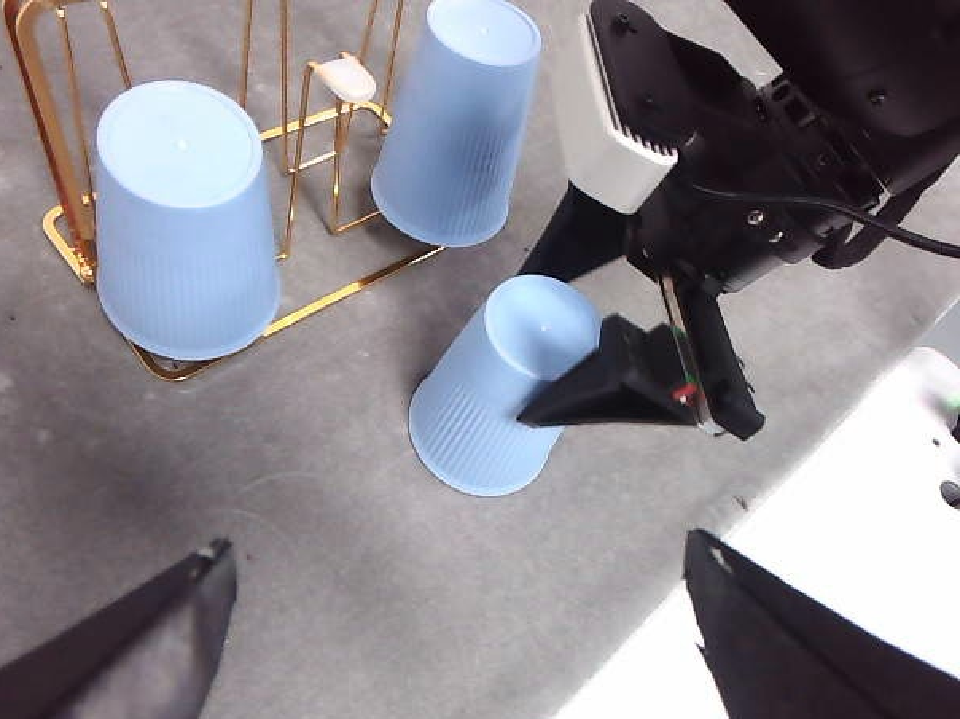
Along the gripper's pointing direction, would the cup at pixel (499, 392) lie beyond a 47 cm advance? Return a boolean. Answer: False
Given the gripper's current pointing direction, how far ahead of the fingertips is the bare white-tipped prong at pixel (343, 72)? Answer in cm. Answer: Around 23.1 cm
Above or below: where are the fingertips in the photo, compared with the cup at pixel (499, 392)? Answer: Below
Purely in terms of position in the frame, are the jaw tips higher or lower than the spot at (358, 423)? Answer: Lower
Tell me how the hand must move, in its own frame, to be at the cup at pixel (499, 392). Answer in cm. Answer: Right: 1.5 cm, then down: 4.3 cm, then forward: 18.8 cm
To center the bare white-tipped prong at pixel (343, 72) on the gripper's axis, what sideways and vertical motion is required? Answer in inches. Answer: Left: 2.0 in, then up: 3.4 in
